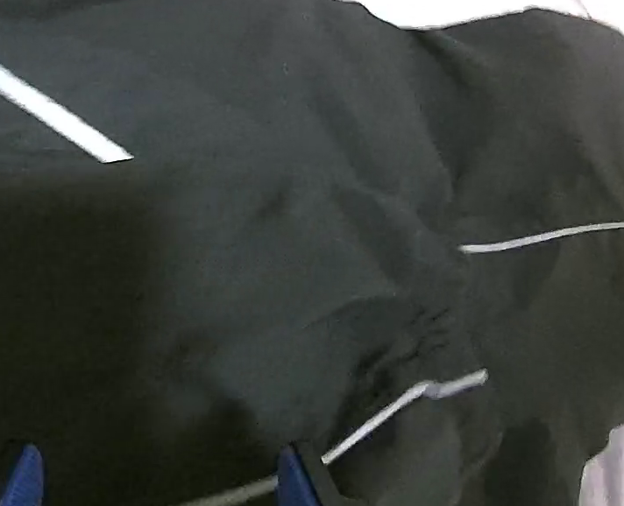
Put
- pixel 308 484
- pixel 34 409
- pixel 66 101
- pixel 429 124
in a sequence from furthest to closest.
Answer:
1. pixel 429 124
2. pixel 66 101
3. pixel 34 409
4. pixel 308 484

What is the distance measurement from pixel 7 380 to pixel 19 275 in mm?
31

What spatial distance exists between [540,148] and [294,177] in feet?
0.412

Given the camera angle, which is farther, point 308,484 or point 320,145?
point 320,145

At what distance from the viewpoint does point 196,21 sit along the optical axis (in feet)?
0.625

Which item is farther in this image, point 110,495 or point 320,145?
point 320,145

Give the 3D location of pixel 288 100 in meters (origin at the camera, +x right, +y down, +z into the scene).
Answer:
(-0.007, -0.057, 0.199)

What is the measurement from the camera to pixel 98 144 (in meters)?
0.160

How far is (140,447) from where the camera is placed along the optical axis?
139 millimetres

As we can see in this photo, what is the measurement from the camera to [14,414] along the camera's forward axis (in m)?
0.125

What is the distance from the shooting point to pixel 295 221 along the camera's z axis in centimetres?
18.5

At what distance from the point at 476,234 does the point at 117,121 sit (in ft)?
0.475

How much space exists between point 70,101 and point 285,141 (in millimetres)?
76

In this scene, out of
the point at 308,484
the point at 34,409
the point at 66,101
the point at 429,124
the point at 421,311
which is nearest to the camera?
the point at 308,484

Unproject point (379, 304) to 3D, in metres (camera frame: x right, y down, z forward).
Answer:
(0.024, 0.017, 0.189)

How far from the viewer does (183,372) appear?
152 mm

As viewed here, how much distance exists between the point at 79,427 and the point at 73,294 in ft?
0.126

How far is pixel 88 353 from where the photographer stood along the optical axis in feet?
0.459

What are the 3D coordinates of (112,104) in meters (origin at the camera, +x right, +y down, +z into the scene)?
(-0.063, -0.050, 0.166)

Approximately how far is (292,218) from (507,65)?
0.147 m

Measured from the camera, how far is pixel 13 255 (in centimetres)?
13.7

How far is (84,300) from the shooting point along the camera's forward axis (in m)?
0.144

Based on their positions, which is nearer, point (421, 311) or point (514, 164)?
point (421, 311)
